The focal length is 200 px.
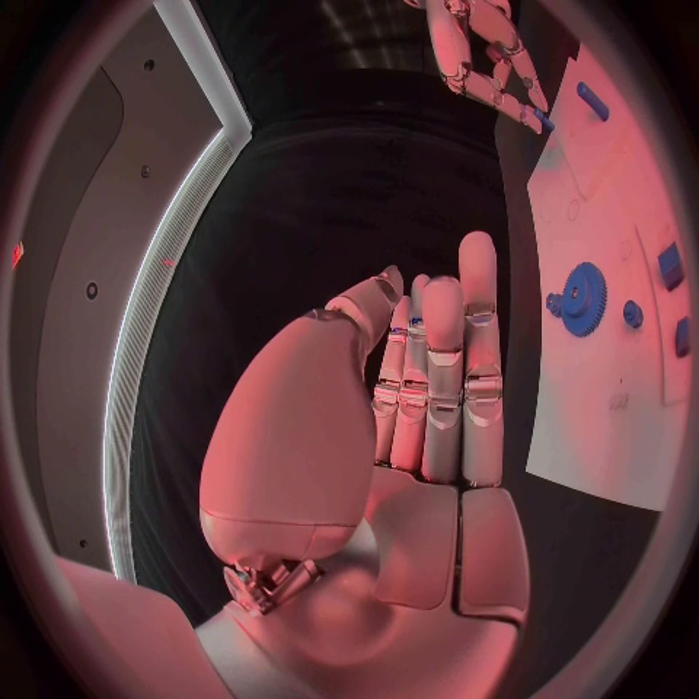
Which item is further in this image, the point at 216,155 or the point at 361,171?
the point at 216,155

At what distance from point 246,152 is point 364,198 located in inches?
50.84

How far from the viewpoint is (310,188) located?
82.5 cm

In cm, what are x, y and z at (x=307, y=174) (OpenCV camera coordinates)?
(-23.0, -73.6, 86.1)

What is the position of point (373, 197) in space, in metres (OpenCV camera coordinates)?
(0.089, -0.507, 0.724)

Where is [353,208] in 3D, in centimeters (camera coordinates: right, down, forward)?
(0.5, -46.3, 73.3)

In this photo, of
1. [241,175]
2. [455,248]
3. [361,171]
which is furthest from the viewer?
[241,175]

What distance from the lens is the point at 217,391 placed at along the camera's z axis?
28.06 inches

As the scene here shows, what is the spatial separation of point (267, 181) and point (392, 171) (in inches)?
28.93

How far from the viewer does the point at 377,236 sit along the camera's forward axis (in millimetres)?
676

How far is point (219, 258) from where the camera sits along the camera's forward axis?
2.917 feet

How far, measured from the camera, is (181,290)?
0.942 metres

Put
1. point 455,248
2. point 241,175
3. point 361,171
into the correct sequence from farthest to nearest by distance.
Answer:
point 241,175 > point 361,171 > point 455,248

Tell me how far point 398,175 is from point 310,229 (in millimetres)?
431

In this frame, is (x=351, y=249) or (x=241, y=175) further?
(x=241, y=175)

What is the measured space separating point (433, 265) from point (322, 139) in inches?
38.16

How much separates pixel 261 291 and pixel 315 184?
1.646 ft

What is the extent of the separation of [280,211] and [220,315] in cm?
48.9

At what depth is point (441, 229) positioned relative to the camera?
625 mm

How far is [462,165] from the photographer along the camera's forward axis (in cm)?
67.4

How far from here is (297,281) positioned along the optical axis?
2.349ft

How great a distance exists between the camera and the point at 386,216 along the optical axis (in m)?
0.688

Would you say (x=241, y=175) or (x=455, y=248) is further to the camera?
(x=241, y=175)
